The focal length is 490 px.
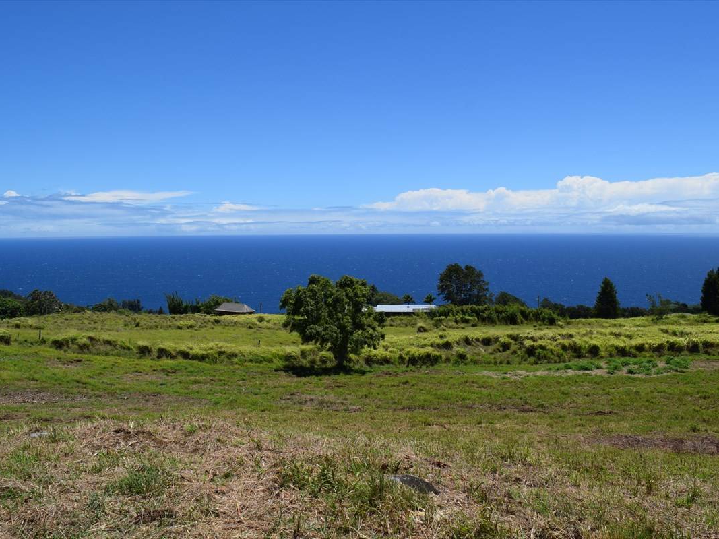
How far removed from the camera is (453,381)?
886 inches

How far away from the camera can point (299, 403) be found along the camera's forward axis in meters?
17.7

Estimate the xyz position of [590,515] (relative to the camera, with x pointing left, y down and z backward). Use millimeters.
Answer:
(-2507, 2678, -5429)

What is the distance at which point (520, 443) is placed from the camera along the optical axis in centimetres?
1058

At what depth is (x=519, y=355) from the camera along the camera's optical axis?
32058 mm

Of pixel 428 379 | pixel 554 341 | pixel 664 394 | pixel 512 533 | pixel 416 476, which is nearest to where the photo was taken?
pixel 512 533

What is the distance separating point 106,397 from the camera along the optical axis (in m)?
17.3

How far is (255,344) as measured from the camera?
119 feet

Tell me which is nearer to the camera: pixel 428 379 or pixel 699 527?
pixel 699 527

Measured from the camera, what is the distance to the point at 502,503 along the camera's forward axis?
5.69m

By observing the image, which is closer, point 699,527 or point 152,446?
point 699,527

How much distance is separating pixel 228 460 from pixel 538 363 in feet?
88.8

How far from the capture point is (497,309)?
52.9 m

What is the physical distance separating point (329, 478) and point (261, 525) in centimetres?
114

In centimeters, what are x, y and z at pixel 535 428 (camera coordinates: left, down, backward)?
(-480, 435, -1363)

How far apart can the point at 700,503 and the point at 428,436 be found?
226 inches

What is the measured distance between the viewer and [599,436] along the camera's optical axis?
12.8 metres

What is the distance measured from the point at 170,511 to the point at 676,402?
18.2 metres

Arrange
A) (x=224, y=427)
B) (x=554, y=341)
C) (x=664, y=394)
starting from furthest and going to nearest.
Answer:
(x=554, y=341)
(x=664, y=394)
(x=224, y=427)

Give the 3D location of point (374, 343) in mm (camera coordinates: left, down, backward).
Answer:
(-862, 4201, -27790)

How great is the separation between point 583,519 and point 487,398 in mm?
13630

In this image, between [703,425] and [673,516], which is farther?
[703,425]

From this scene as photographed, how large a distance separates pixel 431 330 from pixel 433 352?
1590 centimetres
